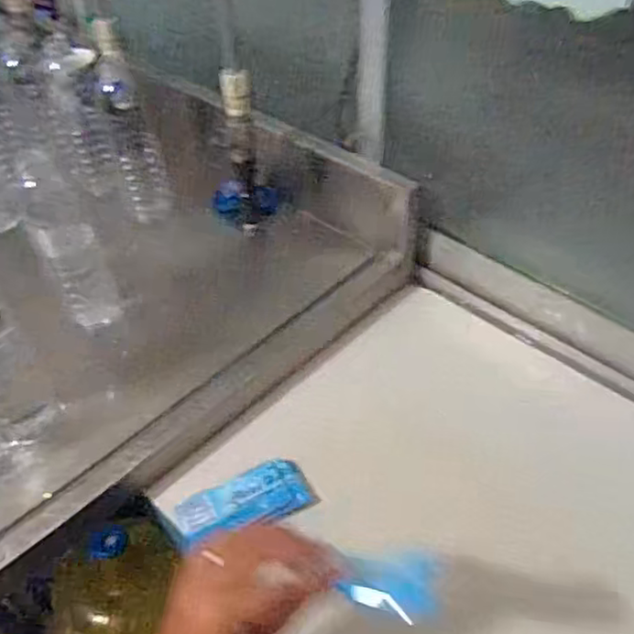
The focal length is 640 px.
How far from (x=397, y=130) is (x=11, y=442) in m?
0.52

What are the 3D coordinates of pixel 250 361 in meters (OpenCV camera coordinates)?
(-0.074, 0.050, 0.696)

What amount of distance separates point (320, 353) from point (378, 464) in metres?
0.36

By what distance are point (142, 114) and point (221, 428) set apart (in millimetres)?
430

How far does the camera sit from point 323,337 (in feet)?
2.44

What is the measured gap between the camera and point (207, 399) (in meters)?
0.66

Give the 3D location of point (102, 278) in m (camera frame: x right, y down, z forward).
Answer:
(-0.237, -0.040, 0.695)

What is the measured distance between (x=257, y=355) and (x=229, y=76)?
303mm

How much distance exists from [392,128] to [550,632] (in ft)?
1.72

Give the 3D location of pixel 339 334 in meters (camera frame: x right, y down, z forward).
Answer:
(0.024, 0.023, 0.755)

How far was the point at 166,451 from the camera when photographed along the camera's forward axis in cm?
62.3

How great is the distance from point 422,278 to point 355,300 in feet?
0.31

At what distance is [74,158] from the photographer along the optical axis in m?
0.88

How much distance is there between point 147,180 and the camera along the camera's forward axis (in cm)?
84.5

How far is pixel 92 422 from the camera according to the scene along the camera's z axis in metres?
0.66

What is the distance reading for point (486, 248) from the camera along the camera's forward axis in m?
0.74

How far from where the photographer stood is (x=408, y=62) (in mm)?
691

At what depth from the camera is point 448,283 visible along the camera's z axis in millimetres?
781
